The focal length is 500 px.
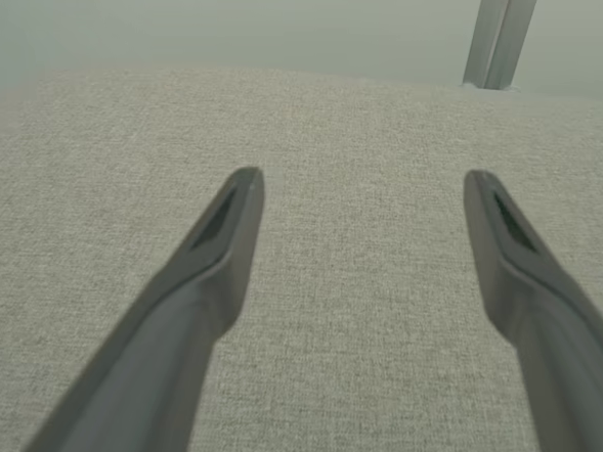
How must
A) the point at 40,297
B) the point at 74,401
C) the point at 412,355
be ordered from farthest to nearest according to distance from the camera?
the point at 40,297 → the point at 412,355 → the point at 74,401

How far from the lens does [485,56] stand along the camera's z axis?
0.69 meters

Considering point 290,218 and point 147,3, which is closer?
point 290,218

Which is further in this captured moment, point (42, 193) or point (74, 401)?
point (42, 193)

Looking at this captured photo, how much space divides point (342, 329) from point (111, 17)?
2.186ft

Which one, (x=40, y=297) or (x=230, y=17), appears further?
(x=230, y=17)

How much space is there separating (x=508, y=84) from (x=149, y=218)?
0.63 meters

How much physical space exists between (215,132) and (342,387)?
0.20 metres

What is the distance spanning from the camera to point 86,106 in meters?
0.37

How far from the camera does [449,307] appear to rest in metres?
0.23

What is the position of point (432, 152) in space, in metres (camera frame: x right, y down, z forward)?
(0.088, -0.049, 0.325)

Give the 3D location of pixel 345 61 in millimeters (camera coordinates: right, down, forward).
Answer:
(66, -246, 721)

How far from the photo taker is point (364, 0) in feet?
2.16

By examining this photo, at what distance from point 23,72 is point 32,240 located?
0.65m

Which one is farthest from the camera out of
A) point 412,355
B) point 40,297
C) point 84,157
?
point 84,157

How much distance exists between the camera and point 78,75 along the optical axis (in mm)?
426

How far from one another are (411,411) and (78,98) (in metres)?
0.33

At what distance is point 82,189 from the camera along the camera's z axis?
0.30 meters

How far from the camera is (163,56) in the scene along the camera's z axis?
74.5 cm

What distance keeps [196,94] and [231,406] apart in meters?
0.26

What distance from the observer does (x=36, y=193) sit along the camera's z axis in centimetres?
29.5

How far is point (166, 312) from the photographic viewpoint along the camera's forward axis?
7.7 cm

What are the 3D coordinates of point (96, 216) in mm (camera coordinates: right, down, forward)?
(-109, -6, 278)
